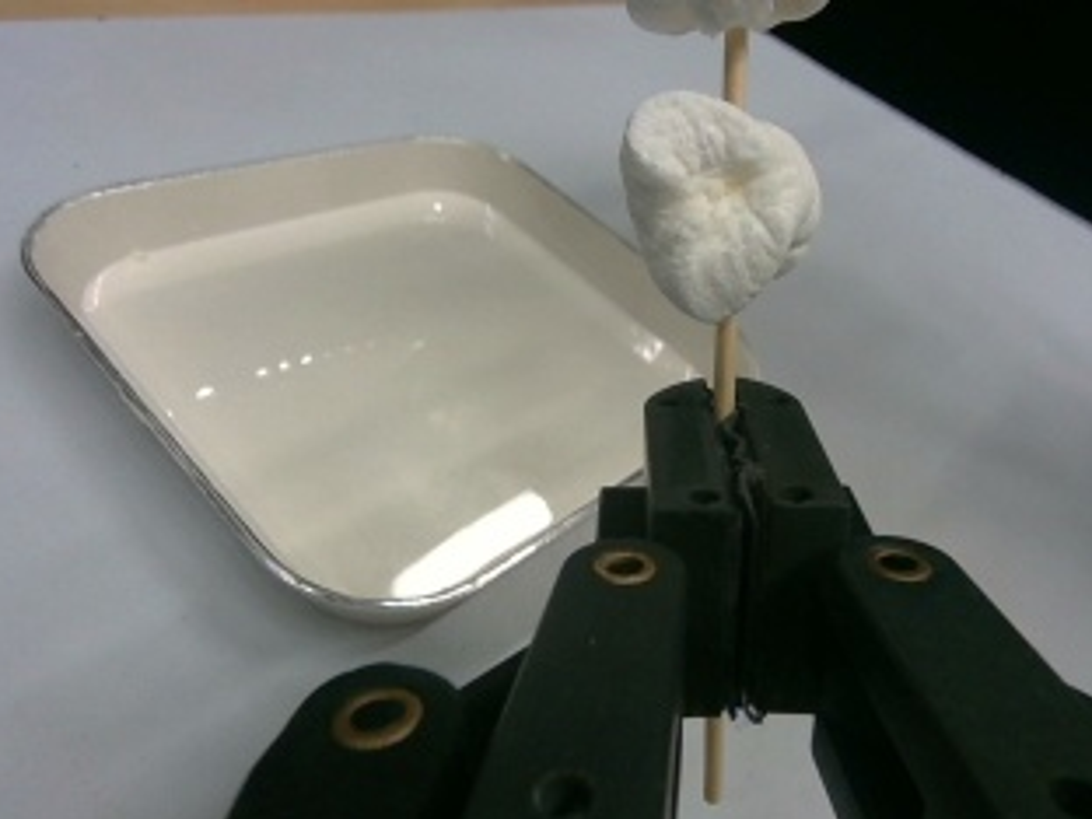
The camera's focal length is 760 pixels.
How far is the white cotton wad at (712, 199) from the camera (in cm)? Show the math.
Real size ≈ 3.0 cm
Edges: (630, 118), (784, 271)
Size in pixels = sqrt((784 - 630)^2 + (271 - 118)^2) = 217 px
Depth = focal length * real size / size in pixels = 760 * 3.0 / 217 = 10.5 cm
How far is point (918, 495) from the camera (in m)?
0.239
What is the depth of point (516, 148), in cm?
31.5
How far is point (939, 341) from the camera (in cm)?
31.0
